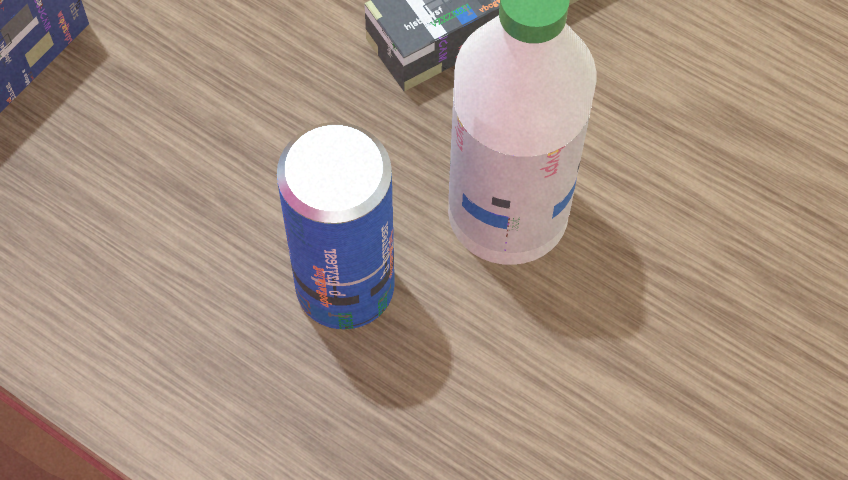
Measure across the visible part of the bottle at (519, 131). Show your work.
Physical span ~ 6.4 cm
Opposite edges: (452, 128), (585, 134)
Span in pixels = sqrt((585 - 452)**2 + (134 - 128)**2) = 133 px
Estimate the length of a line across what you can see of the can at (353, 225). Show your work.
Physical span ~ 5.1 cm
Opposite edges: (285, 227), (392, 224)
Span in pixels = sqrt((392 - 285)**2 + (227 - 224)**2) = 107 px
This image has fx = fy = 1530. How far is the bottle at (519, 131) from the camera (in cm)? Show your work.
Distance = focal length * physical span / span in pixels = 1530 * 6.4 / 133 = 73.6 cm
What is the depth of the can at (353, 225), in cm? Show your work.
Distance = focal length * physical span / span in pixels = 1530 * 5.1 / 107 = 72.9 cm
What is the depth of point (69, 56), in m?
0.88
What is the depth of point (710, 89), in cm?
87.8
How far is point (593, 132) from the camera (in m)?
0.86
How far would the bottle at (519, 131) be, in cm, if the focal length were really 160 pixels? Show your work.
Distance = focal length * physical span / span in pixels = 160 * 6.4 / 133 = 7.7 cm
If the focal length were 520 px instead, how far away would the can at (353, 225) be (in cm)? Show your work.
Distance = focal length * physical span / span in pixels = 520 * 5.1 / 107 = 24.8 cm
